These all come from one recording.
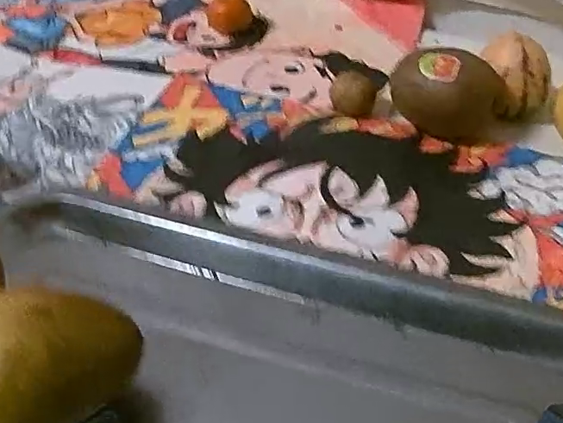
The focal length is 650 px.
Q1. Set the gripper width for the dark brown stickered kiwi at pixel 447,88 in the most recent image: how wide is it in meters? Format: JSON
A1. {"estimate_m": 0.060}

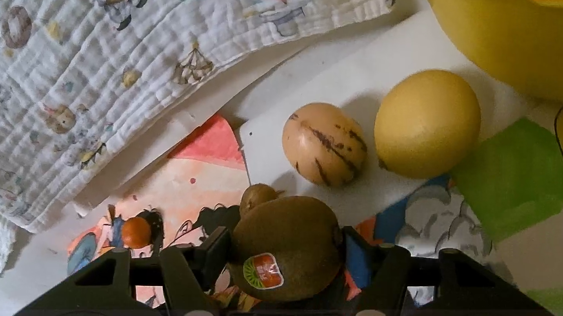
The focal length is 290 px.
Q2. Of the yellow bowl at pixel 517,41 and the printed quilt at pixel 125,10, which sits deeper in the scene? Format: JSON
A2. {"estimate": "printed quilt"}

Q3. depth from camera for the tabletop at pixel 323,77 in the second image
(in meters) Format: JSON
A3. {"estimate_m": 0.247}

